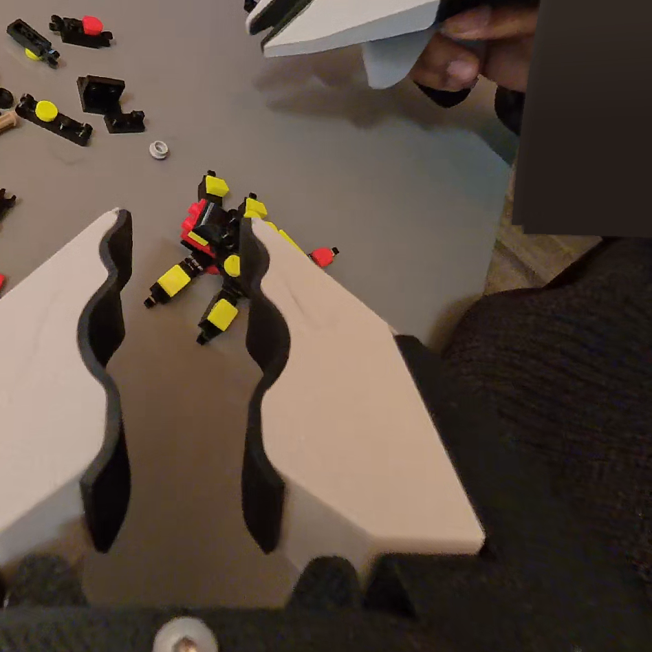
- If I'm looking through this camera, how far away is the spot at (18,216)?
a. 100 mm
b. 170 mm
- b
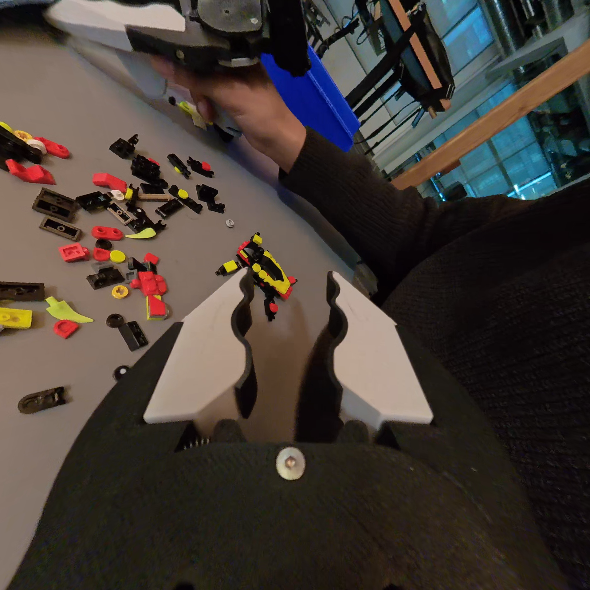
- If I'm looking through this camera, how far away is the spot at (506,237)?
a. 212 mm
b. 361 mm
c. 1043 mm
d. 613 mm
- a
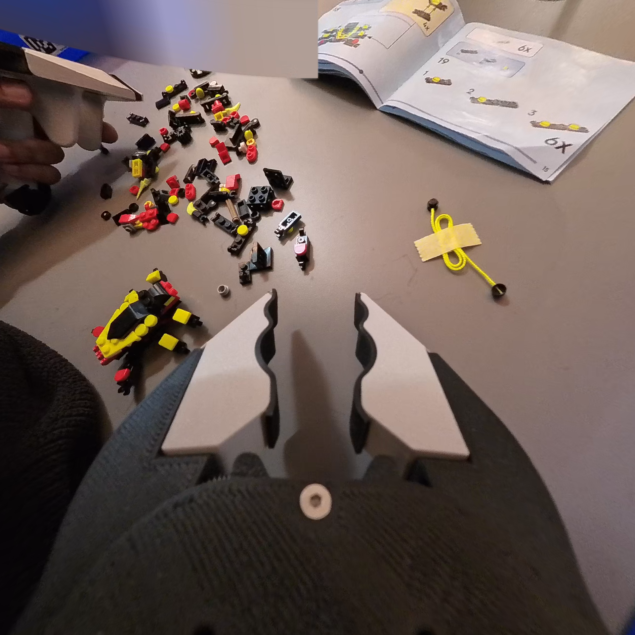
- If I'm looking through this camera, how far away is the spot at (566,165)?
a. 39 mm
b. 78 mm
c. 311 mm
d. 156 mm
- d
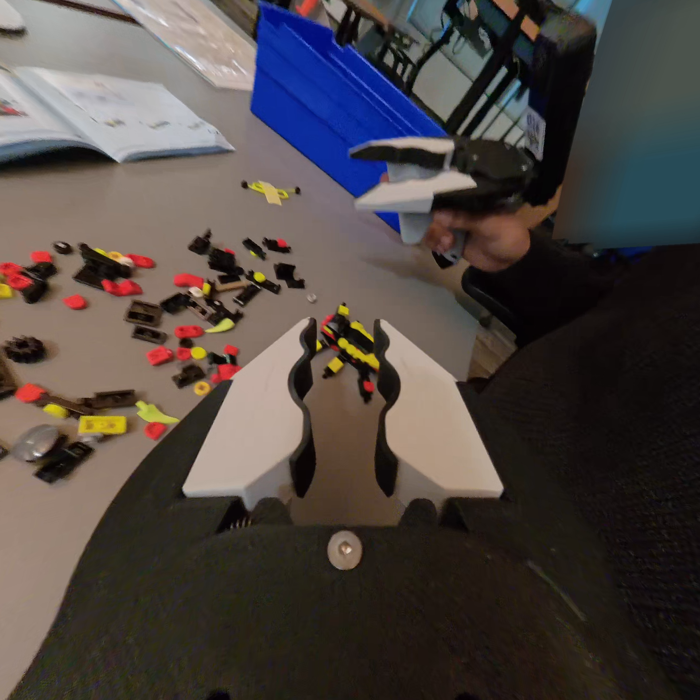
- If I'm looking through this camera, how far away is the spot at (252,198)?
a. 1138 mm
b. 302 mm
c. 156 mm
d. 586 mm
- b
